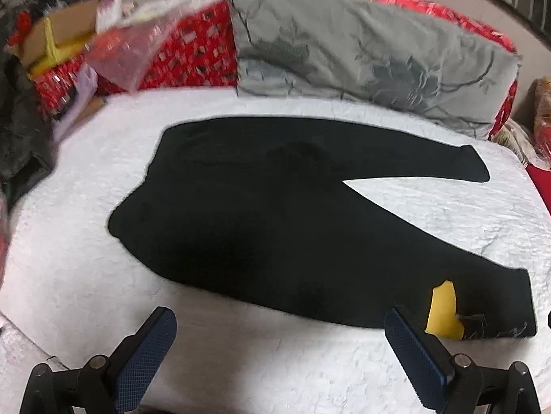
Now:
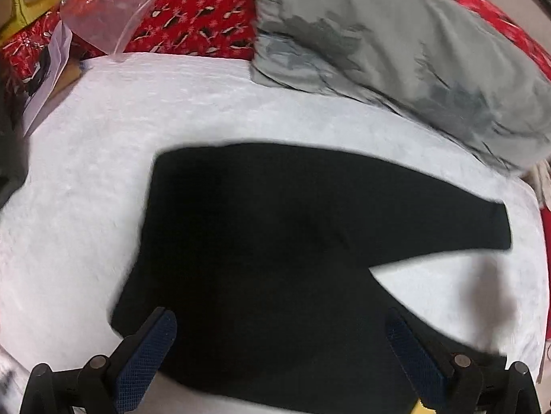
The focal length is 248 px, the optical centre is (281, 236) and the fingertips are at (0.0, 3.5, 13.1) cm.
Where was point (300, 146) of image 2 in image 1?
[272, 116]
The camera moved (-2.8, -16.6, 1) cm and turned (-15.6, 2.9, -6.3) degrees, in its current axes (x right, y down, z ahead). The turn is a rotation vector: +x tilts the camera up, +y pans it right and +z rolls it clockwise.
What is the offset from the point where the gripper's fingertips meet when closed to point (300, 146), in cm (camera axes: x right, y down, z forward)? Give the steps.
In image 1: (272, 116)
Lens distortion: too large to triangulate
Depth by eye: about 27.4 cm
Right of the camera: about 2.2 cm
Down from the camera: about -10.4 cm
From the fingertips = (right, down, depth) - fingertips = (2.2, -10.4, 27.4) - (0.0, 3.5, 13.1) = (2.2, -13.9, 14.3) cm
Between the fingers? no
